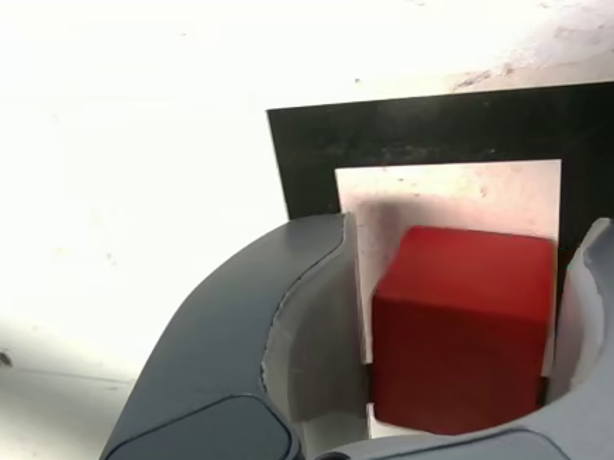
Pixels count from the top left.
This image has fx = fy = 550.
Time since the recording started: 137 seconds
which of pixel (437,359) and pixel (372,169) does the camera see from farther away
Pixel (372,169) is the more distant one.
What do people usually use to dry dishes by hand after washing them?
People usually use a dish towel.
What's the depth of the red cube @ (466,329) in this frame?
4.6 inches, roughly.
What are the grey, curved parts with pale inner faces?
They are the fingers of the gripper.
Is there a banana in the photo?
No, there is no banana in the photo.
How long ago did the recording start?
137 seconds ago
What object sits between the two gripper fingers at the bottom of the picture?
It is a red cube.
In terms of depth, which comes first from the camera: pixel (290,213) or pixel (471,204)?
Pixel (471,204) is closer to the camera.
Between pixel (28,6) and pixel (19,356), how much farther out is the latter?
Pixel (19,356) is farther by 3.3 inches.
